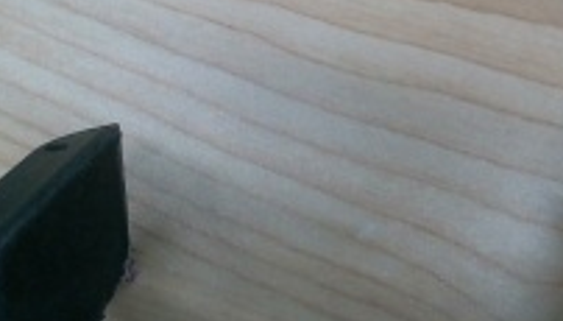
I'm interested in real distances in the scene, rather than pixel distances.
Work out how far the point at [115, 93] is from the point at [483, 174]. 70 millimeters
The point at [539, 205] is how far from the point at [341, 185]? 34 millimeters
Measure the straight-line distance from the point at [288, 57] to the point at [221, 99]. 16 millimeters
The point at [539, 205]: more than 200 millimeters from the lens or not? no
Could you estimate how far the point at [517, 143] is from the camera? 108 millimeters
